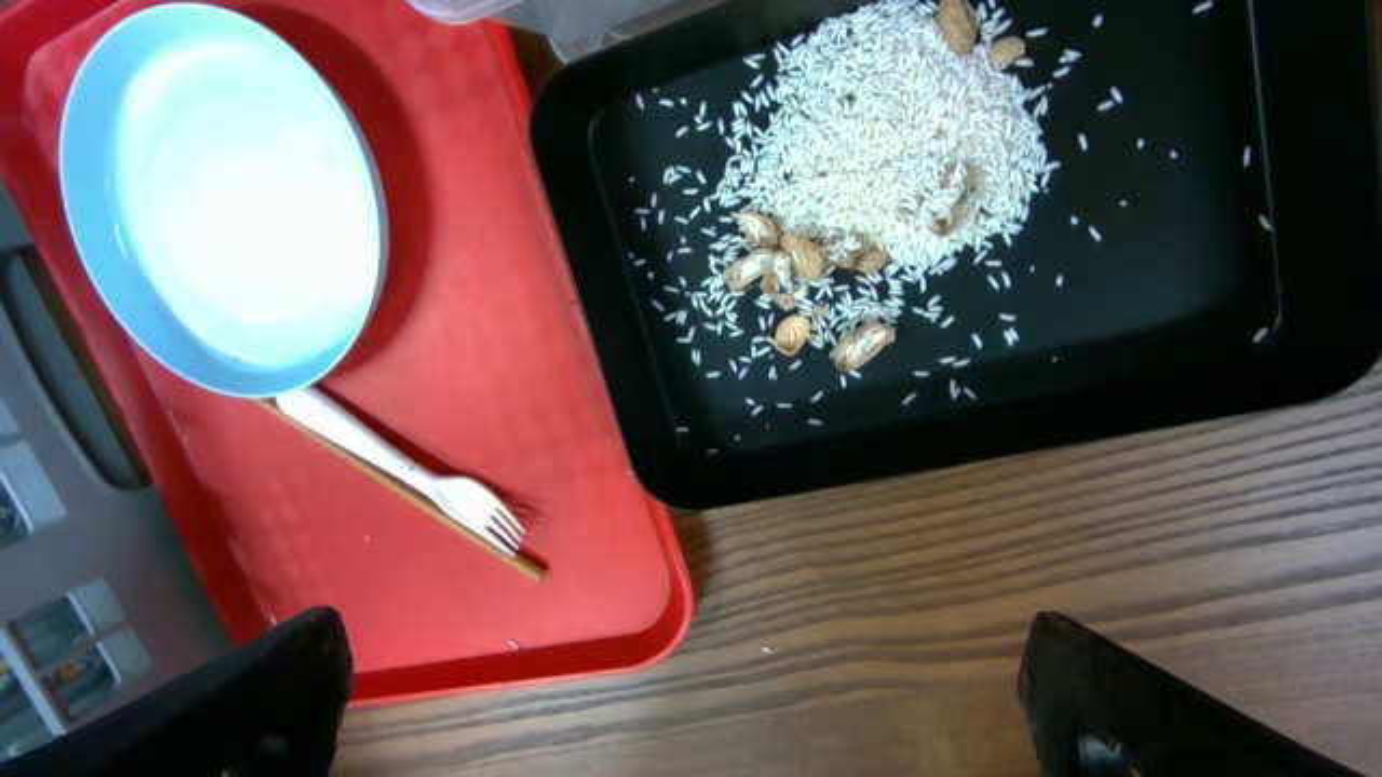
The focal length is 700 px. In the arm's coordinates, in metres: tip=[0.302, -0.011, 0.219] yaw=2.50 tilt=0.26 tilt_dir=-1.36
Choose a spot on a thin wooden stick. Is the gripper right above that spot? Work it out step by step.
Thin wooden stick: at (521, 562)
Spot straight below the gripper: (790, 338)
Offset right in the image ≈ -0.136 m
Offset up in the image ≈ -0.127 m
Image right, in the arm's axes = (cos(yaw), sin(yaw)) = (cos(2.50), sin(2.50)) = (-0.801, 0.598)
Image up, in the arm's axes = (-sin(yaw), cos(yaw)) = (-0.598, -0.801)
Move = offset right × image right + offset up × image up = -0.136 × (-0.801, 0.598) + (-0.127) × (-0.598, -0.801) = (0.185, 0.020) m
New position = tip + move = (0.302, -0.011) + (0.185, 0.020) = (0.487, 0.009) m
Distance to move = √(0.185² + 0.020²) = 0.186 m
Lined up (within 0.02 m)? 0.186 ≥ 0.02, so no
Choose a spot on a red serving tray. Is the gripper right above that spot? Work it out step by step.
Red serving tray: at (467, 374)
Spot straight below the gripper: (790, 338)
Offset right in the image ≈ -0.160 m
Offset up in the image ≈ -0.026 m
Image right, in the arm's axes = (cos(yaw), sin(yaw)) = (cos(2.50), sin(2.50)) = (-0.801, 0.598)
Image up, in the arm's axes = (-sin(yaw), cos(yaw)) = (-0.598, -0.801)
Move = offset right × image right + offset up × image up = -0.160 × (-0.801, 0.598) + (-0.026) × (-0.598, -0.801) = (0.144, -0.075) m
New position = tip + move = (0.302, -0.011) + (0.144, -0.075) = (0.446, -0.086) m
Distance to move = √(0.144² + (-0.075)²) = 0.162 m
Lined up (within 0.02 m)? 0.162 ≥ 0.02, so no
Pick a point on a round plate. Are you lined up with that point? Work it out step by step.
Round plate: at (223, 195)
Spot straight below the gripper: (790, 338)
Offset right in the image ≈ -0.287 m
Offset up in the image ≈ 0.062 m
Image right, in the arm's axes = (cos(yaw), sin(yaw)) = (cos(2.50), sin(2.50)) = (-0.801, 0.598)
Image up, in the arm's axes = (-sin(yaw), cos(yaw)) = (-0.598, -0.801)
Move = offset right × image right + offset up × image up = -0.287 × (-0.801, 0.598) + 0.062 × (-0.598, -0.801) = (0.193, -0.221) m
New position = tip + move = (0.302, -0.011) + (0.193, -0.221) = (0.495, -0.232) m
Distance to move = √(0.193² + (-0.221)²) = 0.293 m
Lined up (within 0.02 m)? 0.293 ≥ 0.02, so no
